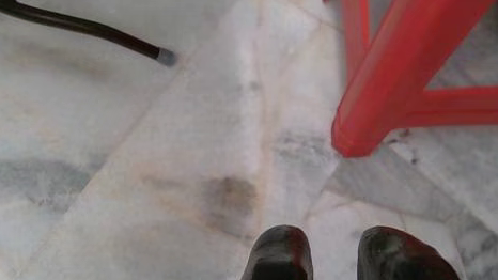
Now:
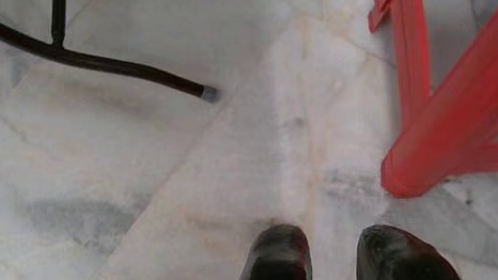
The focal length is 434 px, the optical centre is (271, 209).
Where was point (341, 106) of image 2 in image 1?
[294, 71]
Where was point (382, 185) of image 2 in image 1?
[332, 145]
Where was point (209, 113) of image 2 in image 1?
[166, 76]
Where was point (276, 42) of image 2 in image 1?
[231, 9]
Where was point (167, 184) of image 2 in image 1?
[123, 144]
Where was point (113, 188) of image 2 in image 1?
[69, 148]
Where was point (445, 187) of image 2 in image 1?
[392, 147]
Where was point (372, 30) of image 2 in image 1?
[324, 0]
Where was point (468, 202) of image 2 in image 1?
[414, 161]
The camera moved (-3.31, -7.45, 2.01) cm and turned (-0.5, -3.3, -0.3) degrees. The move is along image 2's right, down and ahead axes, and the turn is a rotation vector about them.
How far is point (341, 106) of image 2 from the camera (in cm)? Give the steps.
In image 1: (294, 71)
Lens distortion: small
With the camera's turn undone = (294, 71) rotated by (0.5, 3.3, 0.3) degrees = (320, 66)
Disparity in y = 66 - 106 = -40 px
Pixels from centre = 66 - 209 = -143 px
Depth = (focal length × move down - pixels from centre × move ahead) / disparity = (434 × (-7.45) - (-143) × 2.01) / (-40) = (-3233.3 - (-287.43)) / (-40) = -2945.87 / (-40) = 73.6 cm
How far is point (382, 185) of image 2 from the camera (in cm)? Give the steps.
In image 1: (332, 145)
Lens distortion: small
With the camera's turn undone = (332, 145) rotated by (0.5, 3.3, 0.3) degrees = (358, 141)
Disparity in y = 141 - 185 = -44 px
Pixels from centre = 141 - 209 = -68 px
Depth = (focal length × move down - pixels from centre × move ahead) / disparity = (434 × (-7.45) - (-68) × 2.01) / (-44) = (-3233.3 - (-136.68)) / (-44) = -3096.62 / (-44) = 70.4 cm
